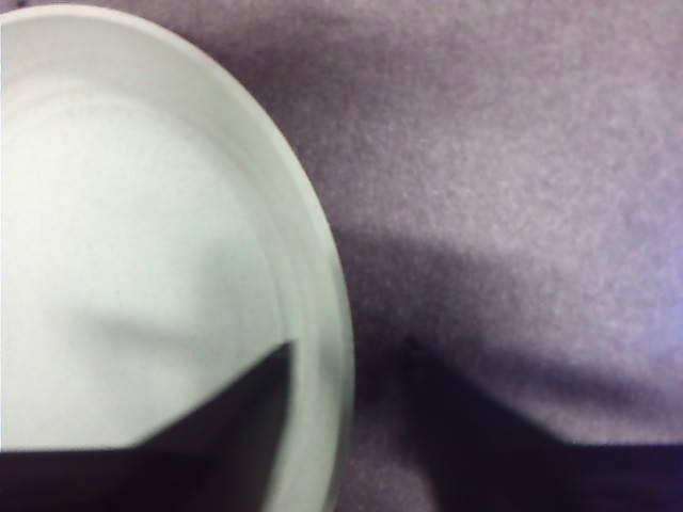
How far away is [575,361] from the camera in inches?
5.00

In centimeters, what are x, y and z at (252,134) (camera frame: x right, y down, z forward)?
(-2.6, -3.3, 13.0)

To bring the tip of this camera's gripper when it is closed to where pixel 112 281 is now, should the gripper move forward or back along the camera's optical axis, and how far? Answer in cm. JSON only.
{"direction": "forward", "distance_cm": 2.6}

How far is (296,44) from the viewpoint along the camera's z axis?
0.484 ft

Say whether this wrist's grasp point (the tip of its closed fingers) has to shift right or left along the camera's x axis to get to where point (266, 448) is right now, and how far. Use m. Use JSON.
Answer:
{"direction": "left", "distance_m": 0.017}

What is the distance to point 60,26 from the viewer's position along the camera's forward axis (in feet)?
0.45

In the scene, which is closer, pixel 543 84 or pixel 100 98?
pixel 543 84

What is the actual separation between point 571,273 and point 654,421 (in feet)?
0.14

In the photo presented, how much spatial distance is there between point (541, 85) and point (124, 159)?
0.13 metres

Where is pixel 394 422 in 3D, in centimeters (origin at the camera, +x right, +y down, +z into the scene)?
(1.3, 4.9, 14.3)

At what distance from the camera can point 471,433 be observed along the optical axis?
83mm

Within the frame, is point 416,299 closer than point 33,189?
Yes

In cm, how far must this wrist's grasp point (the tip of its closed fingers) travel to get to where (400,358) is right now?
1.8

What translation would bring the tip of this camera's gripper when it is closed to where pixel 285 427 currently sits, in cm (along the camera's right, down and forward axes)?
(-1.7, 1.9, -0.3)

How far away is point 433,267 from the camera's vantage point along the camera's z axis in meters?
0.14

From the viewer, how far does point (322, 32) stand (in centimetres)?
14.5

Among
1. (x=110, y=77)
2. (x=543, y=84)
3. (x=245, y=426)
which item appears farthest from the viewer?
(x=110, y=77)

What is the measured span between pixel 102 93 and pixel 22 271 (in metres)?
0.07

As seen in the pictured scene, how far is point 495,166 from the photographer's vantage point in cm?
13.1

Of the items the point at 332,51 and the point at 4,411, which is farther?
the point at 4,411

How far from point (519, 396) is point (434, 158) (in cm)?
6.9

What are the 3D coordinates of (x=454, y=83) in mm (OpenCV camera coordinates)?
(29, -48, 134)

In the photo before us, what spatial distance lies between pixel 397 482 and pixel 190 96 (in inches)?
5.02

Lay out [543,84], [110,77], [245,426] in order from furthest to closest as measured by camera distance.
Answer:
[110,77]
[543,84]
[245,426]

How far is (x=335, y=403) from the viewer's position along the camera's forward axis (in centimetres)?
12.4

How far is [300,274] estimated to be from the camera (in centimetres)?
13.4

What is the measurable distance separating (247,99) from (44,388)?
4.69 inches
